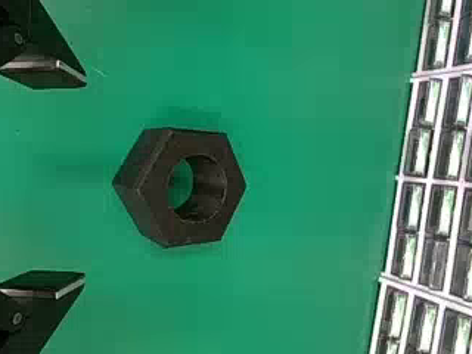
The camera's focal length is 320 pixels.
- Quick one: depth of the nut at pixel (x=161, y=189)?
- 8.7in
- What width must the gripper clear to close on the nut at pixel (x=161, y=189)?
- 3.9in
